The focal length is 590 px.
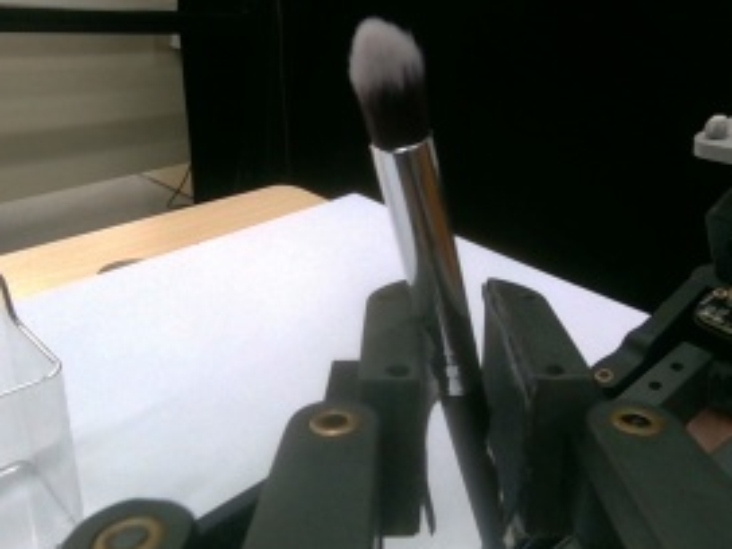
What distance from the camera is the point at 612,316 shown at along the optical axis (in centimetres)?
45.8

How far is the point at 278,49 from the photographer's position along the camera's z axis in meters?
1.386

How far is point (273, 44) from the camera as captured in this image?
1368 mm

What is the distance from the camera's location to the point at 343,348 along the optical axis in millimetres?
381

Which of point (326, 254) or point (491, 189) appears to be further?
point (491, 189)

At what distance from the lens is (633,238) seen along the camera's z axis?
921 mm

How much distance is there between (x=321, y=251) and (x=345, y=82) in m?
0.869

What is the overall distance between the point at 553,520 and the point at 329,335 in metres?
0.315

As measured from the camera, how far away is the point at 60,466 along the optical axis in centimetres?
21.9

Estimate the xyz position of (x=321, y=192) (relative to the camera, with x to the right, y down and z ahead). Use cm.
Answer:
(-10.8, -20.3, 146.3)

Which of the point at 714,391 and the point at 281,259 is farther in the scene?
the point at 281,259

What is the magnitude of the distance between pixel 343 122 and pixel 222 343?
1.026m

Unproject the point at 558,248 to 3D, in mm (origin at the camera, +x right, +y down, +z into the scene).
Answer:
(342, -45, 1023)

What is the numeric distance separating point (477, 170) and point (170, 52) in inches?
40.25

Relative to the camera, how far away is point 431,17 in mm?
1068

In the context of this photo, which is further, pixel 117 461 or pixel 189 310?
pixel 189 310

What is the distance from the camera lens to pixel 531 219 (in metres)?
1.042

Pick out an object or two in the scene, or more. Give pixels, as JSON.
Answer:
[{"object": "makeup brush", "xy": [418, 200]}]
